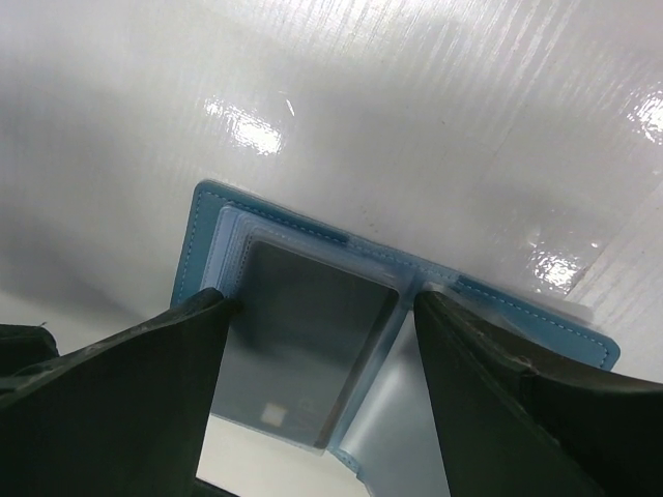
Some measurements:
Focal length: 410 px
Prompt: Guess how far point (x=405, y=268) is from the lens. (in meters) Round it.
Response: around 0.14 meters

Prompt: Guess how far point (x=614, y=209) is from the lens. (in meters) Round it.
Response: around 0.13 meters

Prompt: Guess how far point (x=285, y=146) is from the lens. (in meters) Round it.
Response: around 0.13 meters

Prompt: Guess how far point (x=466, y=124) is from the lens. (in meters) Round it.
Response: around 0.12 meters

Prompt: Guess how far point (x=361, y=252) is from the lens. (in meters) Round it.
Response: around 0.14 meters

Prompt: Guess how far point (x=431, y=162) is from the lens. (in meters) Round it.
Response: around 0.13 meters

